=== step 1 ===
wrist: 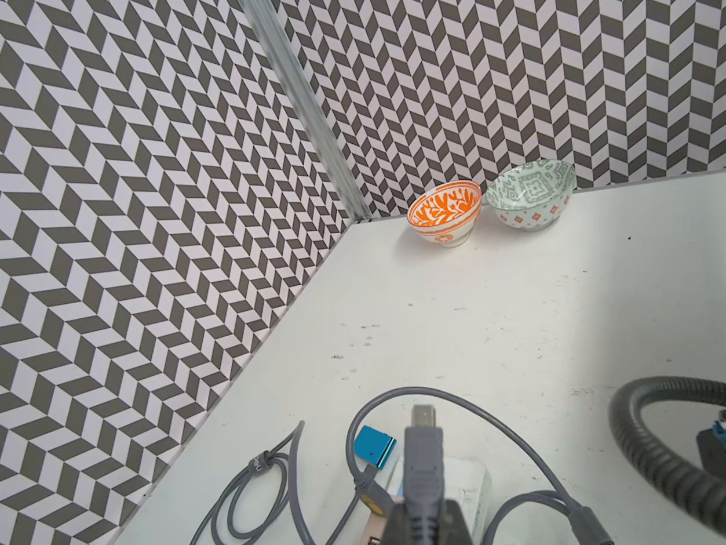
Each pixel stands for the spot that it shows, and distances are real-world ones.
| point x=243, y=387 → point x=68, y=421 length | 18.1 centimeters. |
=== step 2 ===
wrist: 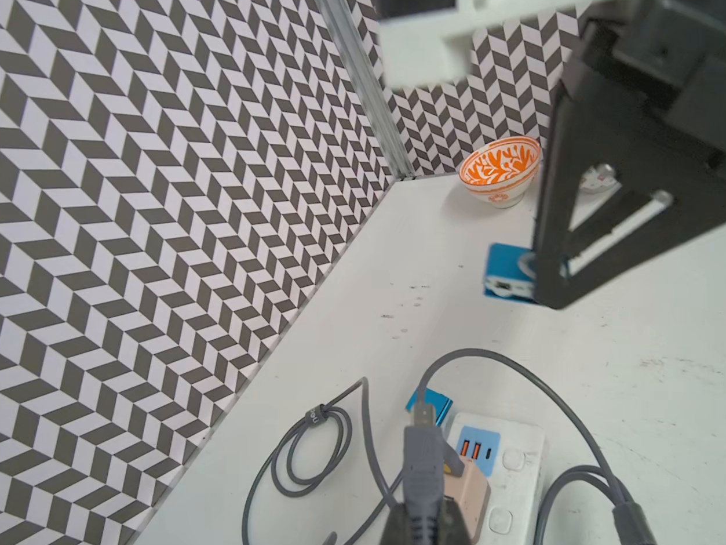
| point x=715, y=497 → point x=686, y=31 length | 28.3 centimeters. |
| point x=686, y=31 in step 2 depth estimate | 8.8 centimeters. |
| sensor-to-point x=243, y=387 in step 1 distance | 54.3 centimeters. |
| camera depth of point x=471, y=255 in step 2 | 50.3 centimeters. |
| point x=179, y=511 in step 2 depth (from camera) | 43.3 centimeters. |
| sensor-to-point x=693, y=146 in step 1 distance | 48.5 centimeters. |
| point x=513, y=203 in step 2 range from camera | 53.3 centimeters. |
